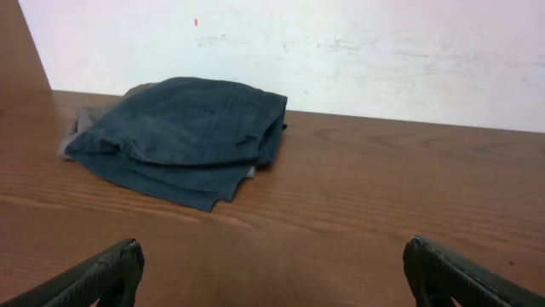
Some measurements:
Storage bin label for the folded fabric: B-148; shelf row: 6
<question>Say the depth of pixel (22,174). Use inches. Format: JSON</question>
<answer>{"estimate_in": 14.8}</answer>
<question>Could you estimate how far the white wall seen at (384,51) is from the camera in inches? Format: JSON</question>
<answer>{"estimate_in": 21.2}</answer>
<question>Distance, the white wall seen at (384,51) to pixel (35,147) in inches? Format: JSON</question>
<answer>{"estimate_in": 24.9}</answer>
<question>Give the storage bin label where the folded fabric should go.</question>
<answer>The folded fabric should go in the storage bin labelled B-148.</answer>
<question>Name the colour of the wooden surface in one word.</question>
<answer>Brown</answer>
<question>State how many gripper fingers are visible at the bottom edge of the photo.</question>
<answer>Two gripper fingers are visible.</answer>
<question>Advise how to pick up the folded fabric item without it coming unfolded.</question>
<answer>Grip all of its layers together and lift it slowly, keeping it level.</answer>
